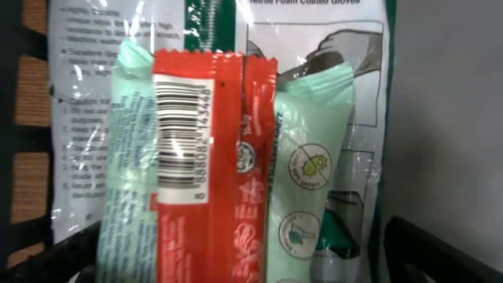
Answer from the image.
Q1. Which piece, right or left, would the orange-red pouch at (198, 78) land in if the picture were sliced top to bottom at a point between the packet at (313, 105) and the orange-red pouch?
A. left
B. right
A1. A

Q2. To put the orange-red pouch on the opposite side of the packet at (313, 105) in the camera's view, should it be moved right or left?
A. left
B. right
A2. B

